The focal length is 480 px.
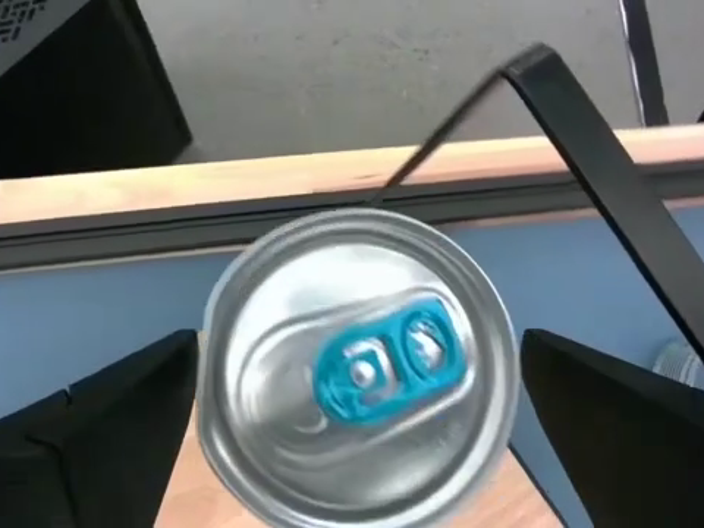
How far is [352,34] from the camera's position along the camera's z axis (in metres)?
1.168

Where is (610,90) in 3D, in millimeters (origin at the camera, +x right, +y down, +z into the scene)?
(691, -466, 1324)

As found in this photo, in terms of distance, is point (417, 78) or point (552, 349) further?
point (417, 78)

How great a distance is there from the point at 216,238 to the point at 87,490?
7.24 inches

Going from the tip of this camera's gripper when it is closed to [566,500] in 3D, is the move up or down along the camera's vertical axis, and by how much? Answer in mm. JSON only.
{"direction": "down", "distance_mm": 111}

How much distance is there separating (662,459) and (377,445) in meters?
0.055

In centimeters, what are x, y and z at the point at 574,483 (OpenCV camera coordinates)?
(4.2, 4.1, 9.1)

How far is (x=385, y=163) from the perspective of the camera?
0.877 feet

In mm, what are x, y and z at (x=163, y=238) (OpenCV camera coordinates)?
(-95, -13, 232)

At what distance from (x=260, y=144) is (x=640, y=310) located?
3.039ft

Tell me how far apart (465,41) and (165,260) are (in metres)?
1.214

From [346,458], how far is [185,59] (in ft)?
3.771

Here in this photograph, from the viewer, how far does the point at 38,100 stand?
510 millimetres

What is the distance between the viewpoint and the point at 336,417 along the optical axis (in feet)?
0.354

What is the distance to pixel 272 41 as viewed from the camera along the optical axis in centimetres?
111.6

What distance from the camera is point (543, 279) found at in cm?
28.2

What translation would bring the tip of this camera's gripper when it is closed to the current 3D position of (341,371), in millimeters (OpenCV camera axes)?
(-5, 5, 0)

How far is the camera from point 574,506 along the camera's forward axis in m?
0.270

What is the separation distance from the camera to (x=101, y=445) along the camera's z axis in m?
0.065

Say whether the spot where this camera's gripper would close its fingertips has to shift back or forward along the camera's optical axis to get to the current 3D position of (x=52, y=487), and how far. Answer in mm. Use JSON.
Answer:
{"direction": "back", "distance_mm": 55}

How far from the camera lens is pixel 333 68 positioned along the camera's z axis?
114.4cm

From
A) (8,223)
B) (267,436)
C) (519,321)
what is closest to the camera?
(267,436)

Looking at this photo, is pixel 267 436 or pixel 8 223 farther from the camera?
pixel 8 223

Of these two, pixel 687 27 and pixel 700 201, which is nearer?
pixel 700 201

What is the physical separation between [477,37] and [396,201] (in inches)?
46.19

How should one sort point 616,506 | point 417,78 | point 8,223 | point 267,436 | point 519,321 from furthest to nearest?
1. point 417,78
2. point 519,321
3. point 8,223
4. point 267,436
5. point 616,506

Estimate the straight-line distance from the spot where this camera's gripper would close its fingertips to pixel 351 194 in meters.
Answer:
0.151
